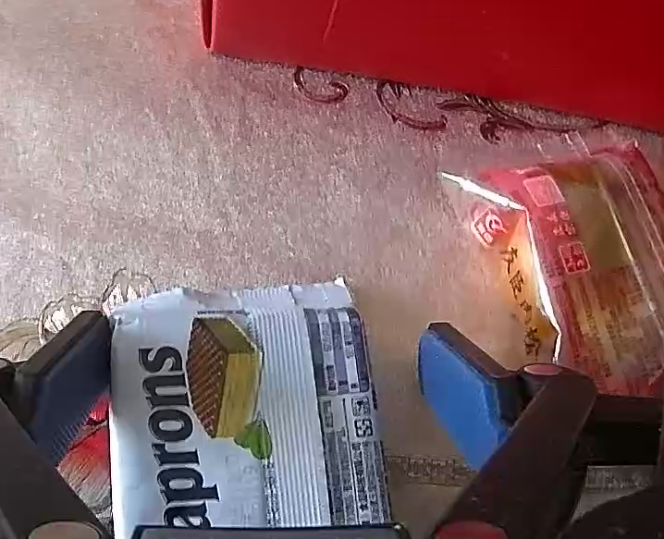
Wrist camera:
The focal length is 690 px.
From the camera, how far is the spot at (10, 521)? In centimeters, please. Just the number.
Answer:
6.3
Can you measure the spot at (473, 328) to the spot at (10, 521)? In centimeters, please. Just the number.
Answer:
13.5
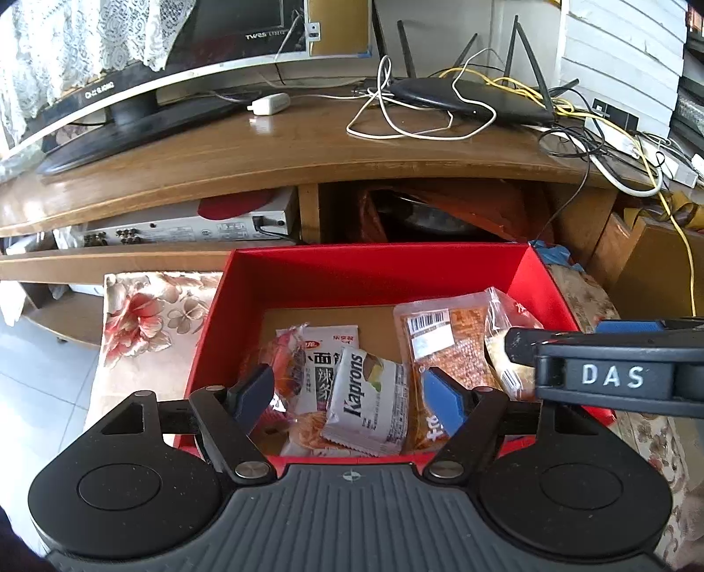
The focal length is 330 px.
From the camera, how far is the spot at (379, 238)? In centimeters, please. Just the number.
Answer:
38.0
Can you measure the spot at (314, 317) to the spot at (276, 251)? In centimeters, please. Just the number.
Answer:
7.3
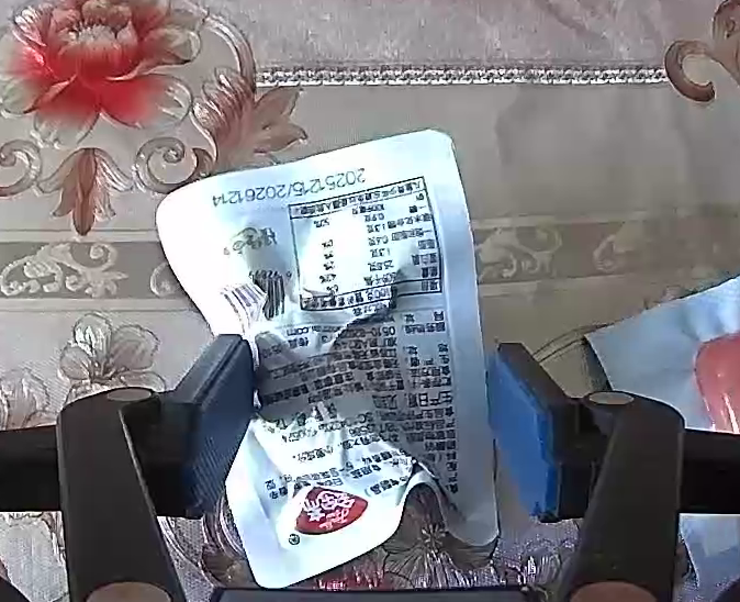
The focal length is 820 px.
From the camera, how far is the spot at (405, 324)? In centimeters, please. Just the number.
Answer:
15.3
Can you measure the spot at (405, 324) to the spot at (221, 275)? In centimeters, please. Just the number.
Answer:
3.6
